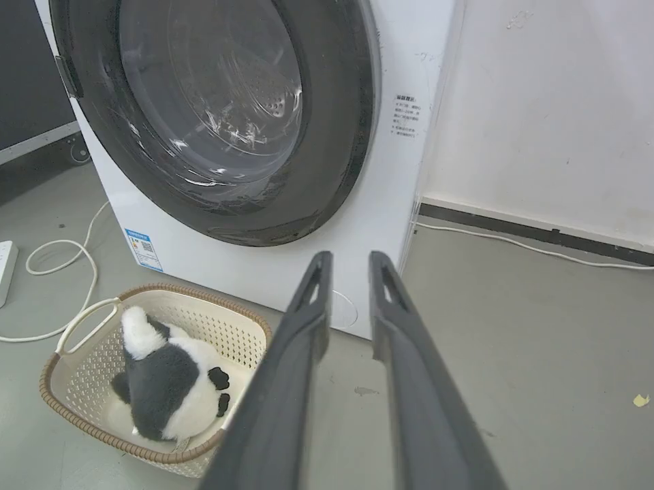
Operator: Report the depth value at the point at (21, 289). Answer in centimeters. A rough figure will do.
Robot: 78 cm
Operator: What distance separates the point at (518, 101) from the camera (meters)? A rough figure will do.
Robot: 0.77 m
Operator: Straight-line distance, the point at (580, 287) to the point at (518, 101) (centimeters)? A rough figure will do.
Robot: 49 cm
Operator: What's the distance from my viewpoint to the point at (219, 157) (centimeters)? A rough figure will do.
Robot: 57 cm
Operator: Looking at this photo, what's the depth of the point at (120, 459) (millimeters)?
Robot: 516 mm
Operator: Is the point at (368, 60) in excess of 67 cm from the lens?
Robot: no
